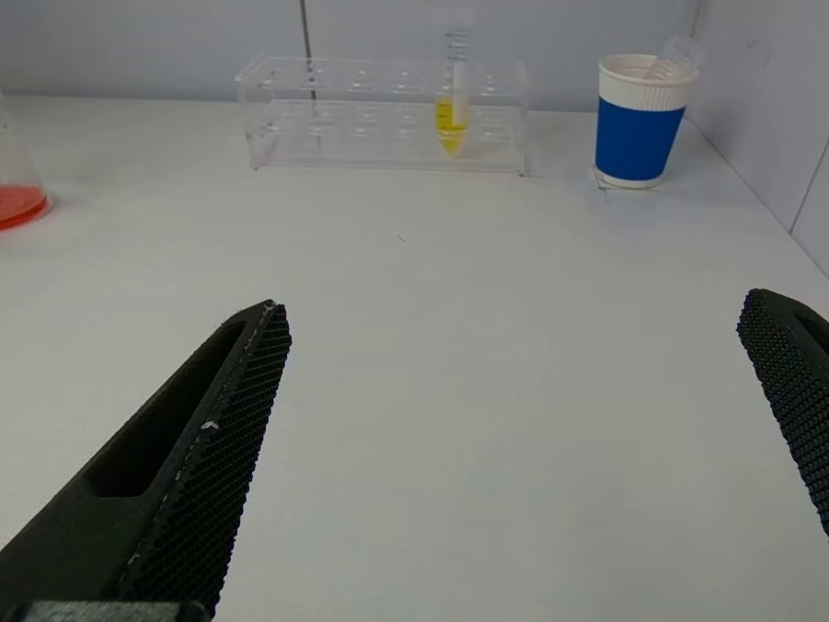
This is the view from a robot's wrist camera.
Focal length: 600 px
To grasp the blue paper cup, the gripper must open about 6.4 cm.
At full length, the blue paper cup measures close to 11.1 cm.
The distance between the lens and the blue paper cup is 44.6 cm.
